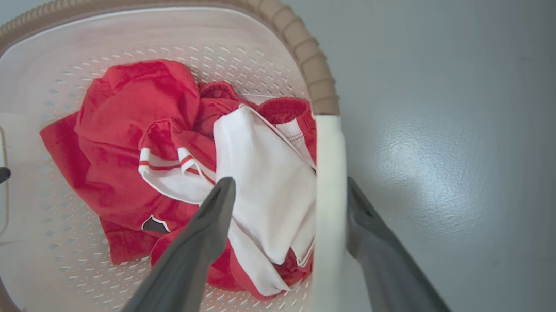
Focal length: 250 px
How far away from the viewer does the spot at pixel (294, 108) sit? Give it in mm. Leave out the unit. 198
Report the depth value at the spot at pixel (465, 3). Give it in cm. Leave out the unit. 20.6
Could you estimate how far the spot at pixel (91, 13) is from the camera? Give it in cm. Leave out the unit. 13.1
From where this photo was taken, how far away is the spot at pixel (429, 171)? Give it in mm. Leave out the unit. 208
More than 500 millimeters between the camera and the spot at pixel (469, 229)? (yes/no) no
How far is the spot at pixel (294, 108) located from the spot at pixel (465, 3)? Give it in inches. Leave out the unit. 6.6
